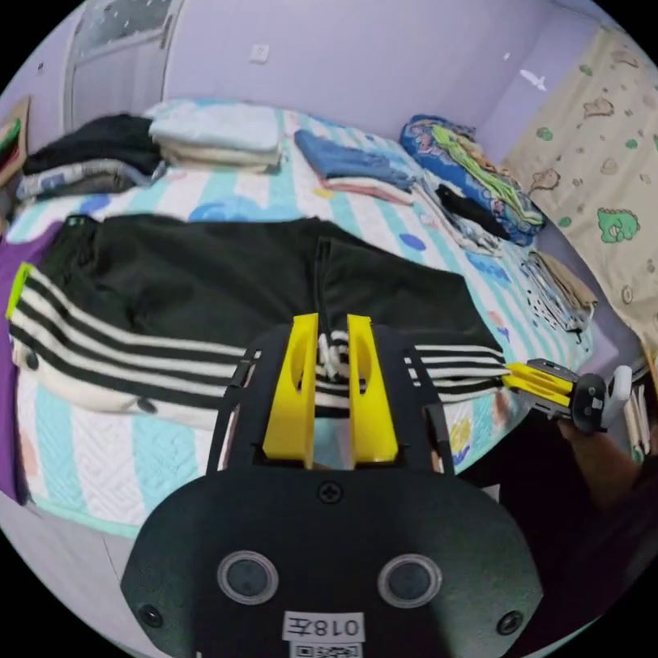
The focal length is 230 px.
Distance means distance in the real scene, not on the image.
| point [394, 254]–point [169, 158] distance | 0.63 m |
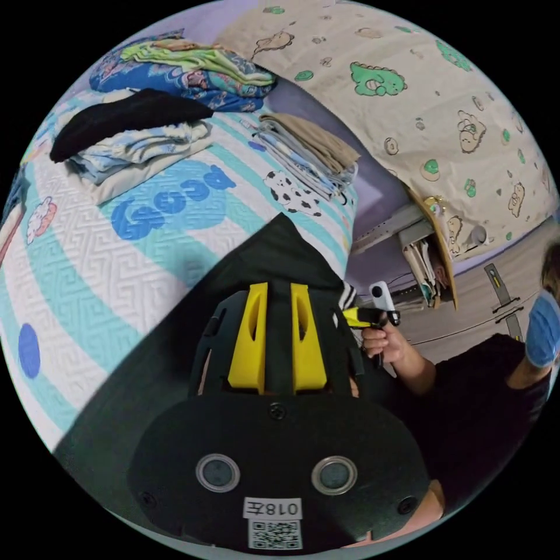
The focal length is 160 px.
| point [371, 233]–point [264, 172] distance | 0.71 m |
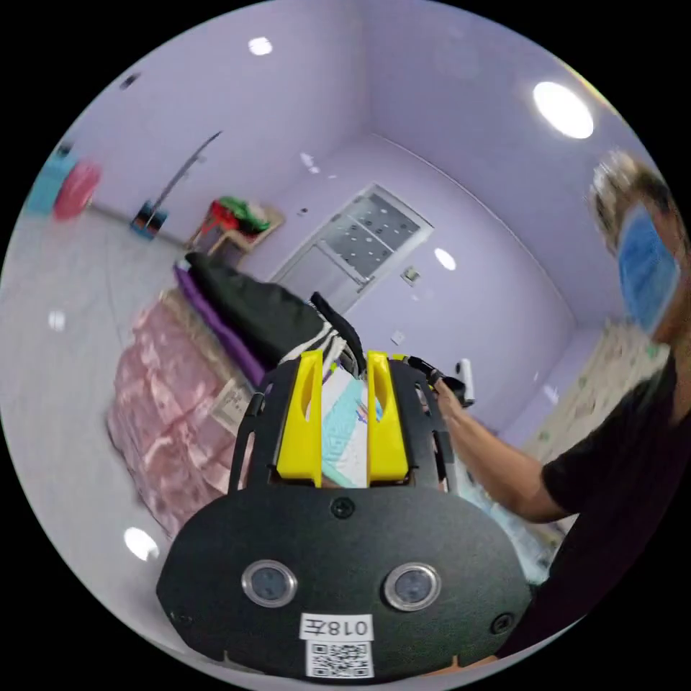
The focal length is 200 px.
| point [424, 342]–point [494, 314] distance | 0.96 m |
